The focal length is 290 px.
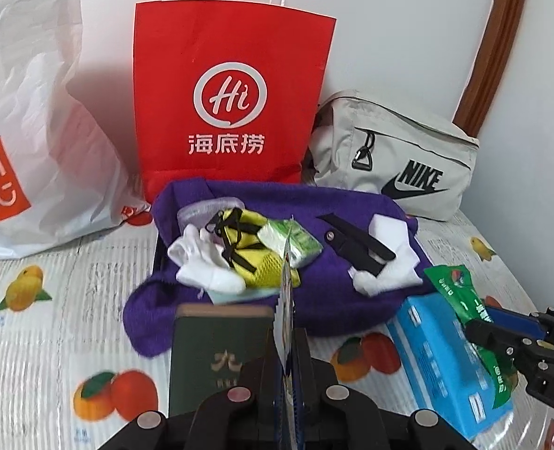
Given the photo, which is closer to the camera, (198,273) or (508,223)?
(198,273)

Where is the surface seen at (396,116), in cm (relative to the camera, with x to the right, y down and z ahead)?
(18.9, -18.1, 41.5)

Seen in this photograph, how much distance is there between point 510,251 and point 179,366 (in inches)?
29.65

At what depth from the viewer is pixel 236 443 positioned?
0.194 feet

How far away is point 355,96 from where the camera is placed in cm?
40.4

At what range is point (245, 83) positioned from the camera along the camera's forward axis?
0.307m

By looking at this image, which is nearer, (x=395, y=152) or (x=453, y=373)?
(x=453, y=373)

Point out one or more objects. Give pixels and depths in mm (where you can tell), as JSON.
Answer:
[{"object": "black clip", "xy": [355, 243], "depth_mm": 352}, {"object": "beige Nike pouch", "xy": [401, 159], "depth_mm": 423}, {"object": "red paper bag", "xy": [232, 94], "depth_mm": 312}, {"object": "white Miniso plastic bag", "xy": [8, 126]}, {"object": "green tissue pack", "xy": [294, 243]}, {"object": "dark green box", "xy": [213, 355], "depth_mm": 178}]

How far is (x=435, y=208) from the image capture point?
1.556 ft

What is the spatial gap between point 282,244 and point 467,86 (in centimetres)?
67.8

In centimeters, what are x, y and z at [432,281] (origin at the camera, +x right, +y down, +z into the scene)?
(11.4, 3.8, 18.6)

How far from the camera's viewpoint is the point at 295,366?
91mm

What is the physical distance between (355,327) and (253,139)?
257mm

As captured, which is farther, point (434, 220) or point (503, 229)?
point (503, 229)

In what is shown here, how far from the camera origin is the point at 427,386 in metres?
0.214

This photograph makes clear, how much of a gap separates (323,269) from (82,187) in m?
0.296

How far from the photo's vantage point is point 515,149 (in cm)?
50.5

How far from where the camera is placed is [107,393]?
0.609ft
